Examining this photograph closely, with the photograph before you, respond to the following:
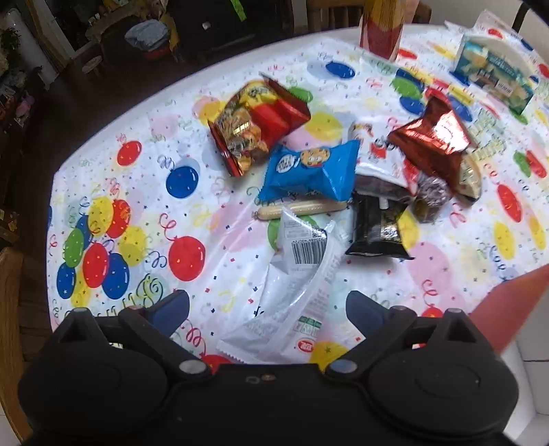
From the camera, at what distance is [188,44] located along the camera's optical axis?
4.170 feet

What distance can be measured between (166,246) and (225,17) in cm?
168.1

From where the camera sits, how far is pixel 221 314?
0.685ft

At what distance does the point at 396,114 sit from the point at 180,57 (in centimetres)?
194.7

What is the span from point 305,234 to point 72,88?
338.5cm

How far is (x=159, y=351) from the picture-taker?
68mm

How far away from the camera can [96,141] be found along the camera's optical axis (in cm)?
32.4

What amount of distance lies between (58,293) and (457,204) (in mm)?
478

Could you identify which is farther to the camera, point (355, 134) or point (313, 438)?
point (355, 134)

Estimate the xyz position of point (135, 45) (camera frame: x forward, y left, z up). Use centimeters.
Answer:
(159.2, 120.6, 169.0)

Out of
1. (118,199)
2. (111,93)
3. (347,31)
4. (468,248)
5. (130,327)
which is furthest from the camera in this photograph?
(111,93)

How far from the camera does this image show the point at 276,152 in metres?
0.244

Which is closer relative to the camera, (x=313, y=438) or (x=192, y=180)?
(x=313, y=438)

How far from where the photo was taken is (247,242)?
23.1cm

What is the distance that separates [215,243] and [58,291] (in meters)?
0.226

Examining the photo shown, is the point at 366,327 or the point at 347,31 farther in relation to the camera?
the point at 347,31

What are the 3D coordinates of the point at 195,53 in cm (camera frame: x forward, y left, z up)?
(140.1, 51.5, 125.1)

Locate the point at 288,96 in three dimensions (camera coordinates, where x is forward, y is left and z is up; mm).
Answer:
(216, -18, 129)

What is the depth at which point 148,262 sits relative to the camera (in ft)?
0.768

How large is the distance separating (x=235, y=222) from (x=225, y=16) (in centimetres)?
167.3

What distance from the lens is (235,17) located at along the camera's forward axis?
120.8 cm

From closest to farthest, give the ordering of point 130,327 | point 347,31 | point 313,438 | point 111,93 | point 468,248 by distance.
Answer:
point 313,438 → point 130,327 → point 468,248 → point 347,31 → point 111,93

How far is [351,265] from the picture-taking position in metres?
0.211
